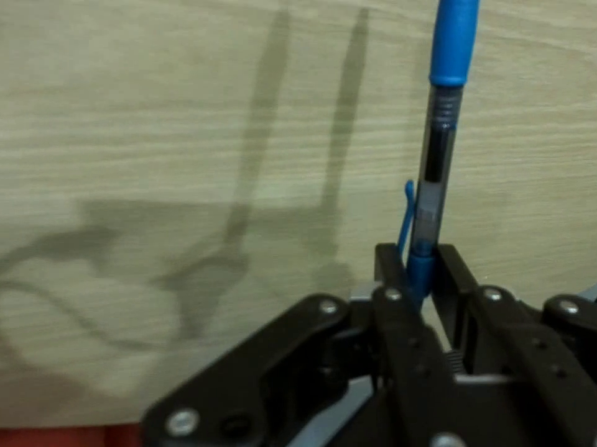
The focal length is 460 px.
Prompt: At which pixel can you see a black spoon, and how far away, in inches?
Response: not found

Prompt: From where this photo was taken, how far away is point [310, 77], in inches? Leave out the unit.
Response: 8.1

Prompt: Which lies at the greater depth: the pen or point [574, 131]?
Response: point [574, 131]

